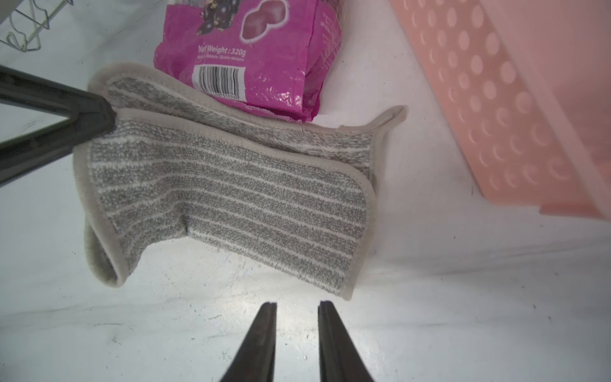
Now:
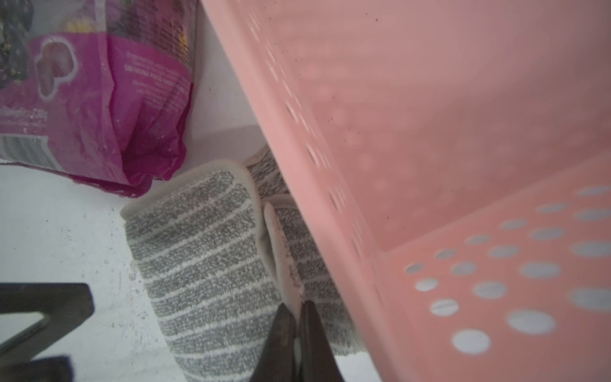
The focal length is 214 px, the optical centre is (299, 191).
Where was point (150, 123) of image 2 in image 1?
[314, 71]
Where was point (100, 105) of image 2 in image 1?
[298, 47]
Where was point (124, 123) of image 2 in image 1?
[310, 63]
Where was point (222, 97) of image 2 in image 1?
[354, 67]
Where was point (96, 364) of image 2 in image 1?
[198, 283]
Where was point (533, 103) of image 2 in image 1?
out of view
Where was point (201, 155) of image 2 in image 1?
[330, 110]
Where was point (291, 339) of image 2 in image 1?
on the gripper
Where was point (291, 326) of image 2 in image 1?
on the gripper
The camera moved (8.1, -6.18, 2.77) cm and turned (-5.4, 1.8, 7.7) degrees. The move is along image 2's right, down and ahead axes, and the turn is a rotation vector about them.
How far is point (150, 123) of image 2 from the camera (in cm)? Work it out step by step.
Match in image 1: (314, 71)
Lens distortion: small, but non-square pixels can throw off triangulation
Depth ≈ 12.5 cm
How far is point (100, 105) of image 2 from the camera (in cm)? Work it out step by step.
Match in image 1: (298, 47)
Lens distortion: small, but non-square pixels can throw off triangulation
Depth ≈ 10.6 cm
